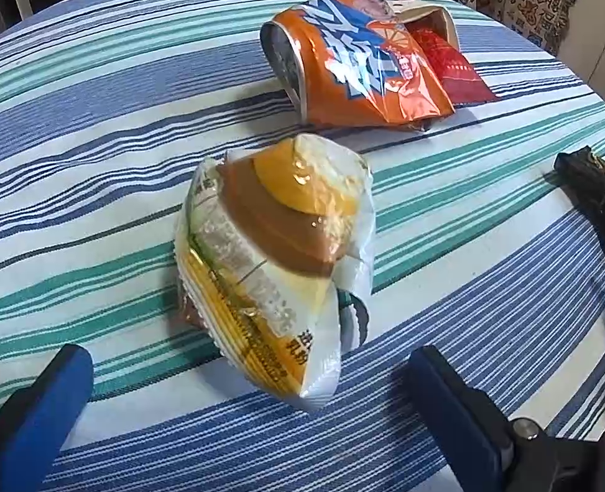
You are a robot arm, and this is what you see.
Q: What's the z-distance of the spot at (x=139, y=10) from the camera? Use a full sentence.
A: The distance from the camera to the spot at (x=139, y=10) comes out to 0.261m.
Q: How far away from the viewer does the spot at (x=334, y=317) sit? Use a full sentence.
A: The distance from the camera to the spot at (x=334, y=317) comes out to 0.091m.
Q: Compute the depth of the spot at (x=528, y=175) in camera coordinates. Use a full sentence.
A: Relative to the camera, the spot at (x=528, y=175) sits at a depth of 0.188m.
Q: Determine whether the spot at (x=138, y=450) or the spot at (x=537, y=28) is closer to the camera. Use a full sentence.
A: Of the spot at (x=138, y=450) and the spot at (x=537, y=28), nearest the camera position is the spot at (x=138, y=450).
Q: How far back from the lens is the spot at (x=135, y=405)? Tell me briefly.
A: From the lens, the spot at (x=135, y=405) is about 0.103m away.
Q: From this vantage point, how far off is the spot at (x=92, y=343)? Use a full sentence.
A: The estimated depth of the spot at (x=92, y=343) from the camera is 0.111m.
